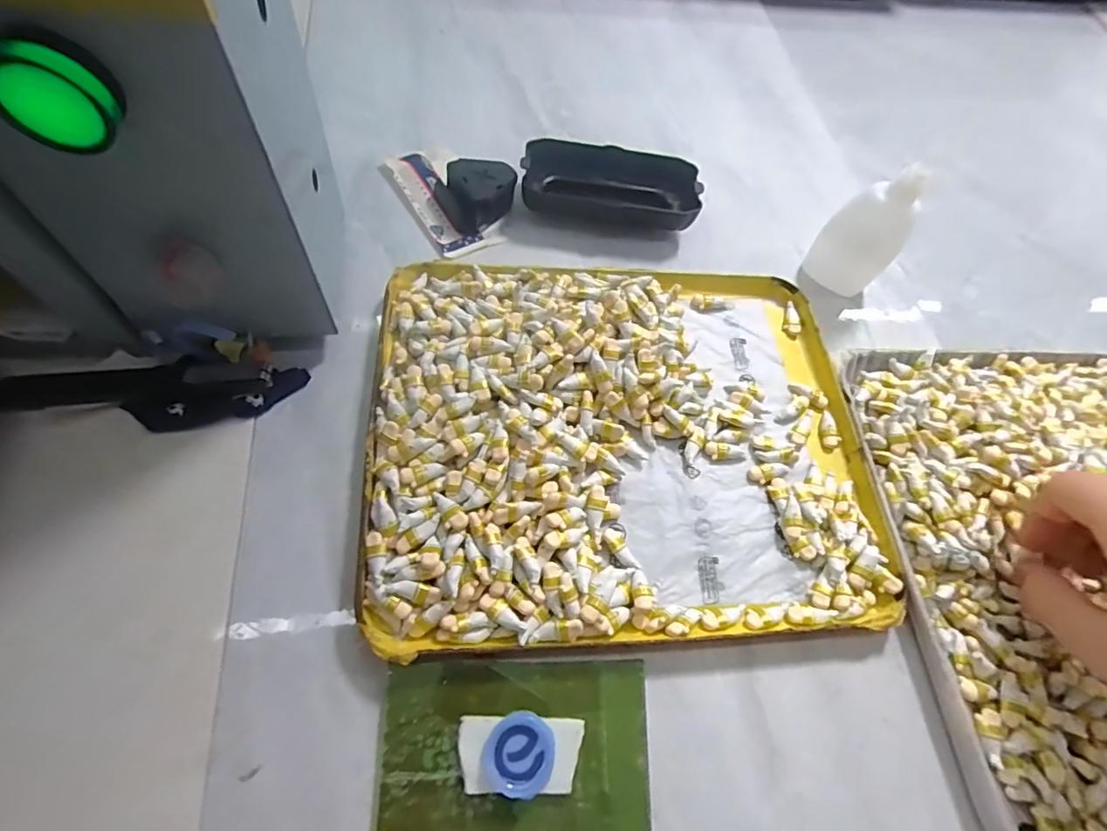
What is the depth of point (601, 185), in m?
0.324
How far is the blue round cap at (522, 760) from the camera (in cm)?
20.5
